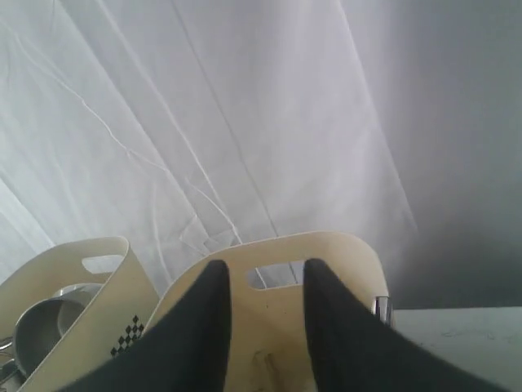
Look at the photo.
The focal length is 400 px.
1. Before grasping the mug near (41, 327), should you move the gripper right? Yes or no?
no
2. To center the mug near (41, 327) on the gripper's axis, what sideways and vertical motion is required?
left 234 millimeters, down 227 millimeters
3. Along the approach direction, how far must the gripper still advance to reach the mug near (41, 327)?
approximately 255 millimeters
